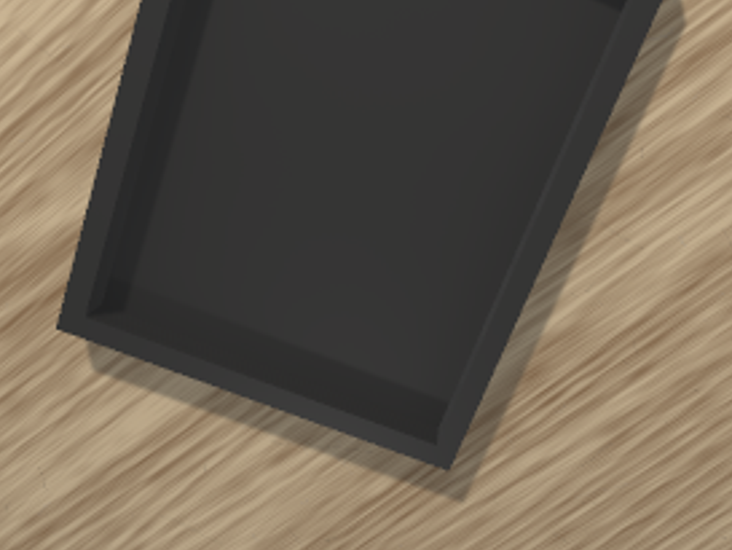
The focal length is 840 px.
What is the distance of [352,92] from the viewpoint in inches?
9.27

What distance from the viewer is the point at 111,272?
263 mm

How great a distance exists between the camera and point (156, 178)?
0.252m

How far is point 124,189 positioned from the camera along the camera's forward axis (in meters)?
0.247

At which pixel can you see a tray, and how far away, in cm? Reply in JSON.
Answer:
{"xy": [352, 119], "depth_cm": 23.8}

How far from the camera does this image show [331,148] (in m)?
0.241

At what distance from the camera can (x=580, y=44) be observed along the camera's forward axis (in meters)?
0.222

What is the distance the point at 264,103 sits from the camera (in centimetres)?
24.0

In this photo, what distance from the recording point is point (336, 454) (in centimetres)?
27.5
